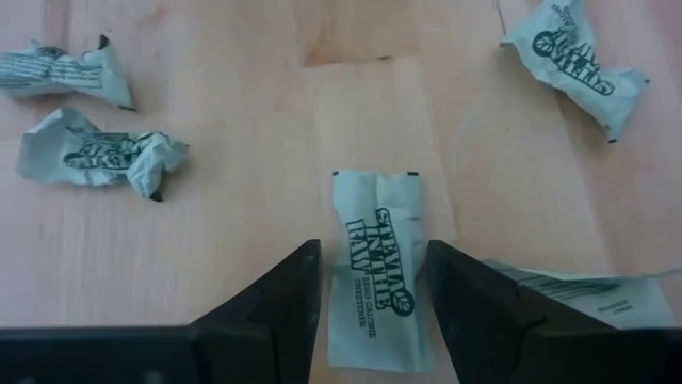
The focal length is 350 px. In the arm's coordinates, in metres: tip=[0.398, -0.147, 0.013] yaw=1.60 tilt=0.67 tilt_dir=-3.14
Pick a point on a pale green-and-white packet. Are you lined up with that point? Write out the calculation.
Pale green-and-white packet: at (71, 154)
Where the gripper would land if lowered vertically: (375, 255)
Gap right in the picture ~ -0.100 m
Gap up in the picture ~ 0.033 m
Picture right, in the arm's axes = (cos(yaw), sin(yaw)) = (cos(1.60), sin(1.60)) = (-0.029, 1.000)
Picture up, in the arm's axes = (-sin(yaw), cos(yaw)) = (-1.000, -0.029)
Move = gap right * picture right + gap up * picture up = -0.100 * (-0.029, 1.000) + 0.033 * (-1.000, -0.029) = (-0.030, -0.101) m
New position = tip + move = (0.398, -0.147) + (-0.030, -0.101) = (0.368, -0.248) m
Length of the move = sqrt((-0.030)**2 + (-0.101)**2) = 0.105 m
Lined up (within 0.02 m)? 0.105 >= 0.02, so no
